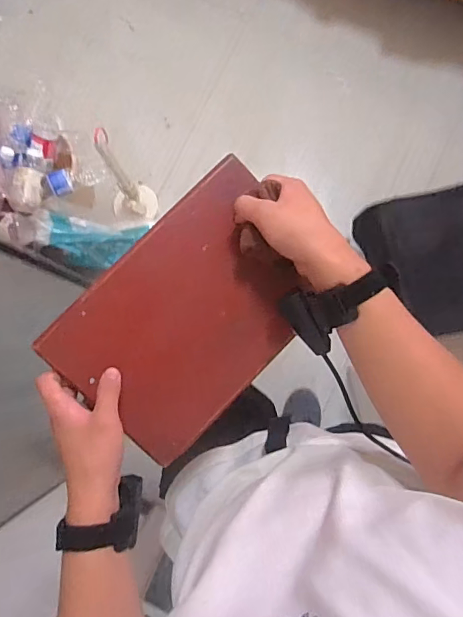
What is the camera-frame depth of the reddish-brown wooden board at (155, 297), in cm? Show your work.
Edge pixels: (62, 378), (258, 182)
Real span across the line of sight ≈ 29.8 cm
Apparent span = √((258 - 62)² + (378 - 182)²) = 277 px
Focal length ≈ 470 px
Depth = focal length × real span / apparent span = 470 × 29.8 / 277 = 50.6 cm
